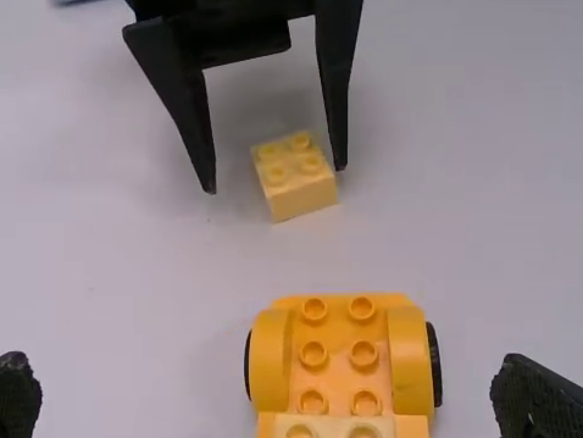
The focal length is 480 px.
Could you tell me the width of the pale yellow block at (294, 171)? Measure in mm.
around 32 millimeters
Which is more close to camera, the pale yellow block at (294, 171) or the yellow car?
the yellow car
